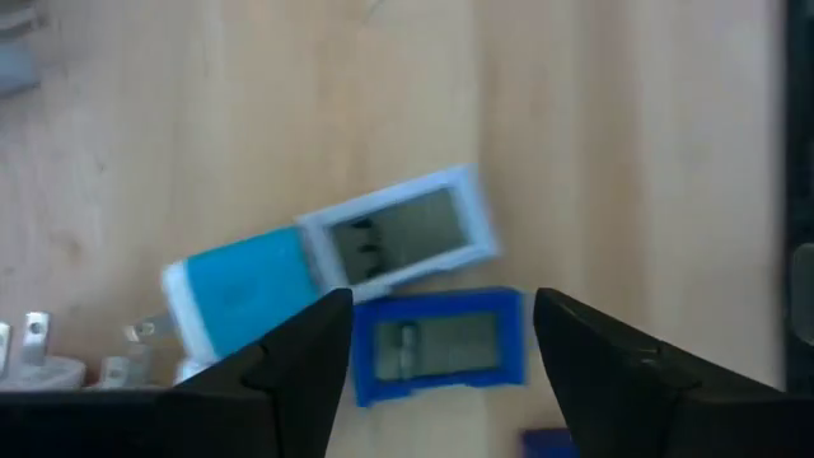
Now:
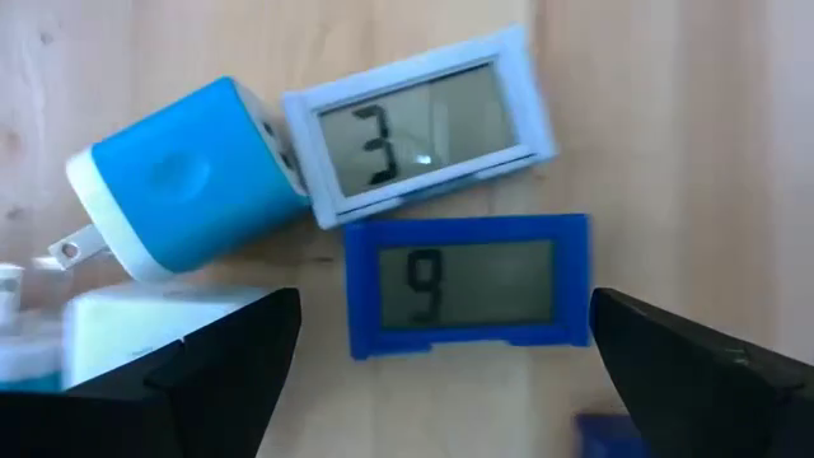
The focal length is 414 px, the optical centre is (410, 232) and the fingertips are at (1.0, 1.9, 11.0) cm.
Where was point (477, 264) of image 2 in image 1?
[444, 331]
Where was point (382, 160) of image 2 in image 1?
[374, 259]
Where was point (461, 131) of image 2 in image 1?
[428, 236]
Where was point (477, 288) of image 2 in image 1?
[445, 348]
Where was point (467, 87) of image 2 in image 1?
[432, 204]
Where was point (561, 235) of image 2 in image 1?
[501, 307]
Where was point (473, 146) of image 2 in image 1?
[437, 246]
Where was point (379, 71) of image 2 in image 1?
[370, 195]
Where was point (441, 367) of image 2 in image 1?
[421, 406]
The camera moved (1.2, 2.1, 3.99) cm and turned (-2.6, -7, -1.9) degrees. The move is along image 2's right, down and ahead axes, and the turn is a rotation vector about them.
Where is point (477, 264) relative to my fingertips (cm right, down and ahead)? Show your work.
In image 1: (444, 331)
Lens distortion: small
Without the rotation = (444, 331) rotated by (2.6, 7, 1.9) degrees = (492, 315)
Shift in y = 315 - 264 = 51 px
Pixels from centre = 315 - 232 = 83 px
Depth = (focal length * move down - pixels from centre * move ahead) / shift = (414 * 2.1 - 83 * 3.99) / 51 = (869.4 - 331.17) / 51 = 538.23 / 51 = 10.6 cm
Right of the camera = (x - centre x) * depth / focal length = (477 - 410) * 10.6 / 414 = 1.7 cm
Down from the camera = (y - centre y) * depth / focal length = (264 - 232) * 10.6 / 414 = 0.8 cm
Offset = (right, down, depth) - fingertips = (1.7, 0.8, 10.6) - (1.0, 1.9, 11.0) = (0.7, -1.1, -0.4) cm
Would closing now pinch that exact spot? maybe
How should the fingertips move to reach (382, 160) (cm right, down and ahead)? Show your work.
In image 1: (374, 259)
Lens distortion: small
Without the rotation = (374, 259) rotated by (2.6, 7, 1.9) degrees = (424, 240)
Shift in y = 240 - 160 = 80 px
Pixels from centre = 240 - 232 = 8 px
Depth = (focal length * move down - pixels from centre * move ahead) / shift = (414 * 2.1 - 8 * 3.99) / 80 = (869.4 - 31.92) / 80 = 837.48 / 80 = 10.5 cm
Right of the camera = (x - centre x) * depth / focal length = (382 - 410) * 10.5 / 414 = -0.7 cm
Down from the camera = (y - centre y) * depth / focal length = (160 - 232) * 10.5 / 414 = -1.8 cm
Offset = (right, down, depth) - fingertips = (-0.7, -1.8, 10.5) - (1.0, 1.9, 11.0) = (-1.7, -3.7, -0.5) cm
Would closing now pinch that exact spot? no
